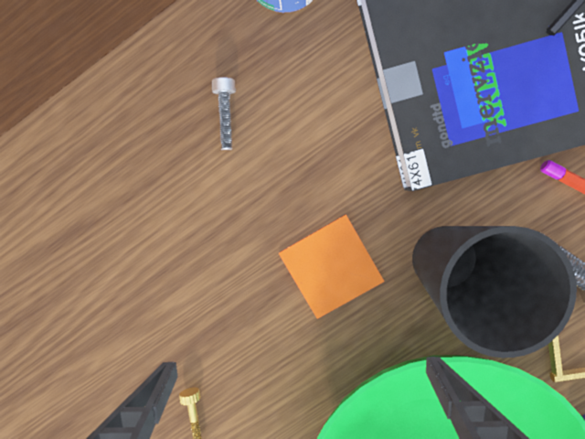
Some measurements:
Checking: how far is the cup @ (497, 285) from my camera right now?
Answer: 10.2 in
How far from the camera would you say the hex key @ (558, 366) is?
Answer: 11.5 in
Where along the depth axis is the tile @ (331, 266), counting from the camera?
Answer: 11.6 in
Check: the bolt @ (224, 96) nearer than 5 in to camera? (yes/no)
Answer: no
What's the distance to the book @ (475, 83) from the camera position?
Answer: 10.3 in
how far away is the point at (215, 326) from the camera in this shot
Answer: 12.0 in
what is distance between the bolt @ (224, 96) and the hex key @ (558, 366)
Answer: 11.6 in
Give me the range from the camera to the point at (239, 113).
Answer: 11.4 in
